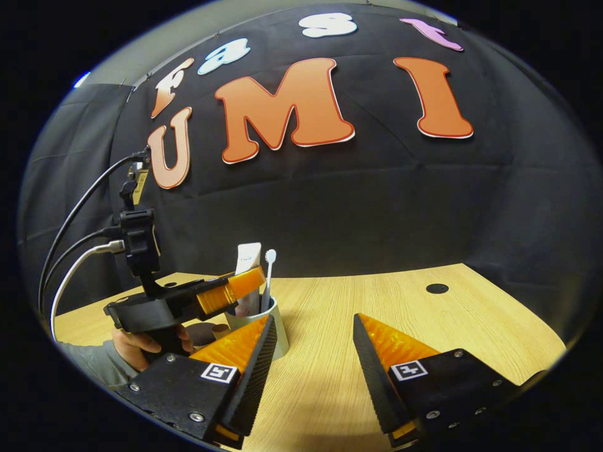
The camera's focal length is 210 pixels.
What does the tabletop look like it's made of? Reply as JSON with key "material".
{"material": "wood"}
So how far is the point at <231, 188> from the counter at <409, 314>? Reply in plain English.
Straight line: 55.4 centimetres.
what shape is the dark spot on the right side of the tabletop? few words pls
Round, like a flat oval from this angle
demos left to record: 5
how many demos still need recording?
There are 5 demos left to record.
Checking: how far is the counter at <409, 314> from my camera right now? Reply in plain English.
Estimated at 29.0 centimetres.
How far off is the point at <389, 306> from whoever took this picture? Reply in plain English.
Somewhere near 33.8 centimetres.
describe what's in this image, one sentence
A gripper's two orange-and-black fingers point over a wooden table where another handheld gripper reaches into a cup holding a toothbrush and a tube, with large letters on a black backdrop behind.
